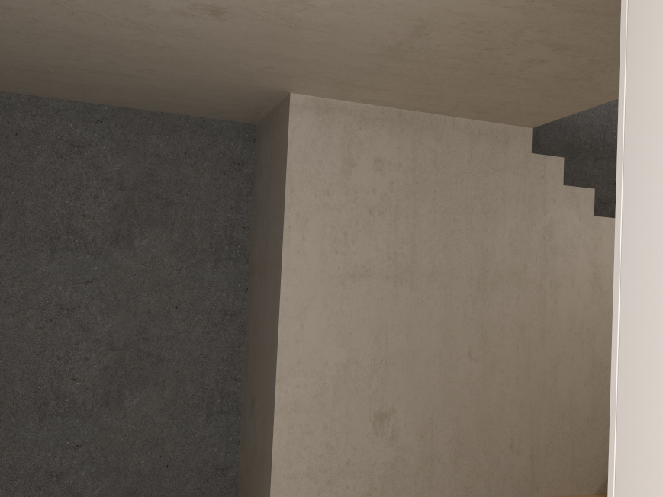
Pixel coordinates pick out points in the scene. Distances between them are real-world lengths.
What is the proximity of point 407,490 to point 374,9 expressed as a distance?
2.68 metres

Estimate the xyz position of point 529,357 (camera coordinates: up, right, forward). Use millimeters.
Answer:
(-686, 1236, 4240)

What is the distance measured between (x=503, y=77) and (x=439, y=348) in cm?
160

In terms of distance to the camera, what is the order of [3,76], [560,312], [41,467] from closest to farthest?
[3,76]
[41,467]
[560,312]

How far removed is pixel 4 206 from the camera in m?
3.99

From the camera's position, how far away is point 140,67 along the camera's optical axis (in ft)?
11.3

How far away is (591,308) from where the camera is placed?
174 inches

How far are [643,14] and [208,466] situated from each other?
12.2 ft

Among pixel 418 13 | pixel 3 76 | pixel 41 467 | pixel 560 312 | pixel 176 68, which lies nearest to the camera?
pixel 418 13

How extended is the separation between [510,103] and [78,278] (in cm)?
275

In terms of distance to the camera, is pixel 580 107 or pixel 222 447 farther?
pixel 222 447

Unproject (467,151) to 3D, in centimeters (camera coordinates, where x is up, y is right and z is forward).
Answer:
(59, 83, 415)

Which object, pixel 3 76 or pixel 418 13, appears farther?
pixel 3 76

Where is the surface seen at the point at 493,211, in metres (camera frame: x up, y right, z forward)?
(0.23, 1.00, 4.20)

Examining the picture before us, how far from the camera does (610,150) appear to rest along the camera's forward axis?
554cm

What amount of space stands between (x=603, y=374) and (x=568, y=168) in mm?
1748

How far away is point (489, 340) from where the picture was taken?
13.6 ft

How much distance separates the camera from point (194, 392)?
14.2ft

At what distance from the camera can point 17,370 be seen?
3.97m

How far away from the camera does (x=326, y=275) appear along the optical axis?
12.5ft

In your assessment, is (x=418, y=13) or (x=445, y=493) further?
(x=445, y=493)

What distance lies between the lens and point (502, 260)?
420cm

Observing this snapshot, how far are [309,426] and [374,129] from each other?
1732mm
